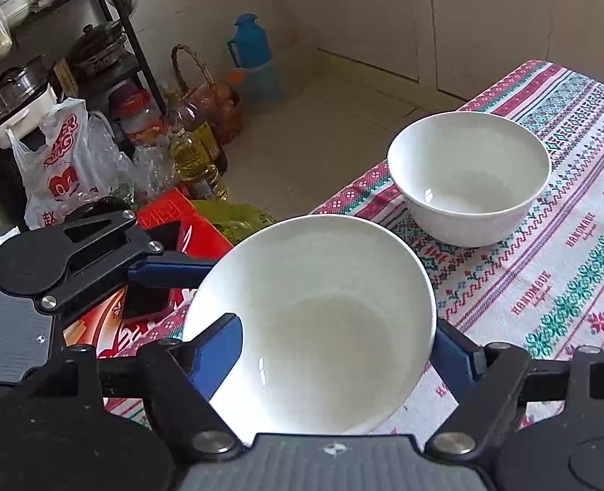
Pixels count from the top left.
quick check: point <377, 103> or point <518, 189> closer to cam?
Point <518, 189> is nearer the lens.
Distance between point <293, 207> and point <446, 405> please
Around 984 millimeters, point to point.
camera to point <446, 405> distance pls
Point <446, 405> sits about 203 millimeters away.
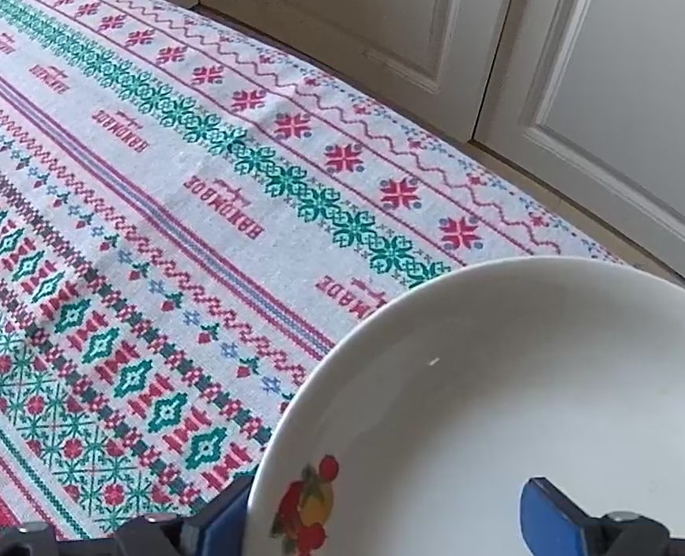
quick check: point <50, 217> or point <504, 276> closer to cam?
Point <504, 276> is nearer the lens.
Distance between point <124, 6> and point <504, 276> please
Around 275 millimeters, point to point.
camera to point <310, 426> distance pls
Point <310, 426> sits about 147 millimeters away.
